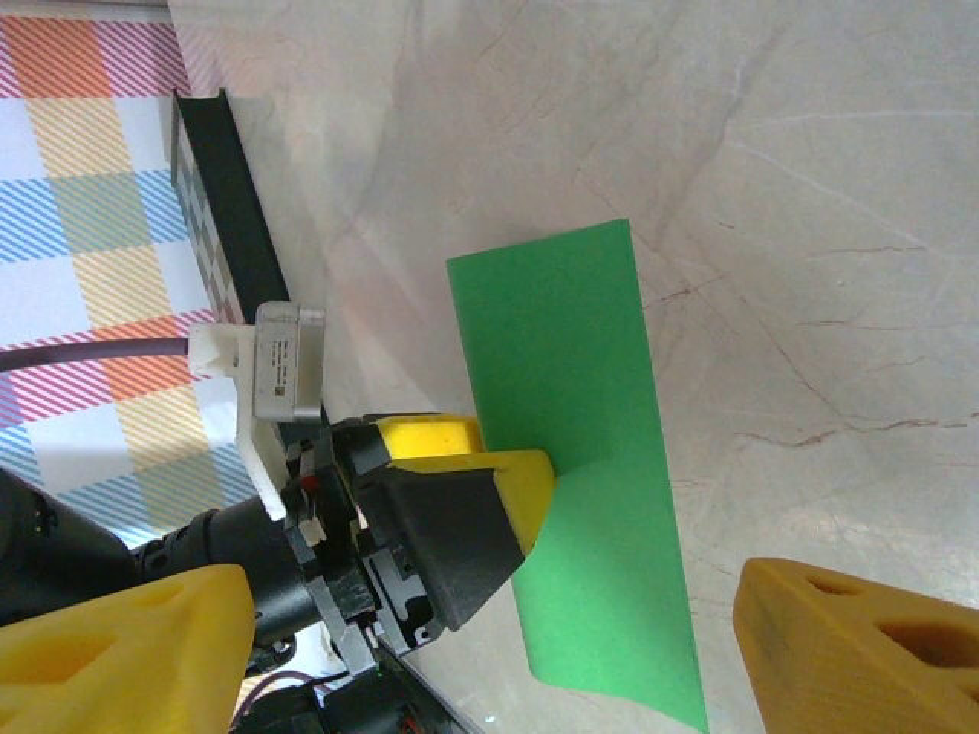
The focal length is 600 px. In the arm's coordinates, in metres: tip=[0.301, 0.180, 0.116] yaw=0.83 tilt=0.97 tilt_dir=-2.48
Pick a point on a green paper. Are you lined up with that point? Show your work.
Green paper: at (548, 309)
Going straight down, the gripper lands at: (841, 428)
Error right in the image ≈ -0.107 m
Error up in the image ≈ 0.012 m
Image right, in the arm's axes = (cos(yaw), sin(yaw)) = (cos(0.83), sin(0.83)) = (0.675, 0.738)
Image up, in the arm's axes = (-sin(yaw), cos(yaw)) = (-0.738, 0.675)
Move = error right × image right + error up × image up = -0.107 × (0.675, 0.738) + 0.012 × (-0.738, 0.675) = (-0.081, -0.071) m
Goal = tip + move = (0.301, 0.180) + (-0.081, -0.071) = (0.220, 0.109) m
Distance to move = √((-0.081)² + (-0.071)²) = 0.108 m
Lined up (within 0.02 m)? 0.108 ≥ 0.02, so no
